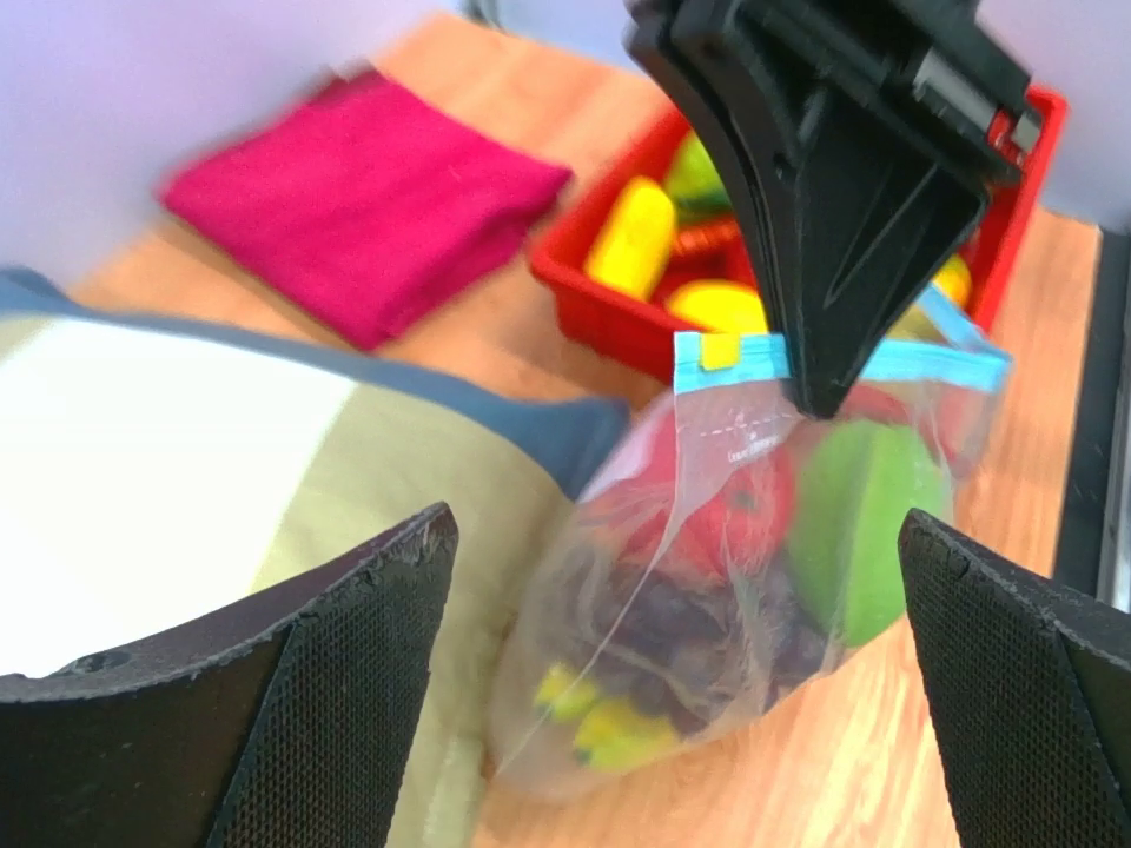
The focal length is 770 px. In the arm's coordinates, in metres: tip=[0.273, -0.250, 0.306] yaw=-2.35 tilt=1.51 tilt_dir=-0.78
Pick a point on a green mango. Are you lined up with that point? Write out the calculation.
Green mango: pixel (862, 522)
Going straight down, the gripper lands at: (646, 815)
Gap right in the picture ≈ 0.067 m
Gap up in the picture ≈ 0.056 m
Picture right, in the arm's axes = (cos(yaw), sin(yaw)) = (cos(-2.35), sin(-2.35)) = (-0.703, -0.711)
Picture up, in the arm's axes = (-sin(yaw), cos(yaw)) = (0.711, -0.703)
Move = gap right × picture right + gap up × picture up = 0.067 × (-0.703, -0.711) + 0.056 × (0.711, -0.703) = (-0.007, -0.087) m
Goal = tip + move = (0.273, -0.250) + (-0.007, -0.087) = (0.266, -0.337) m
Length of the move = √((-0.007)² + (-0.087)²) = 0.087 m
Lined up (within 0.02 m)? 0.087 ≥ 0.02, so no
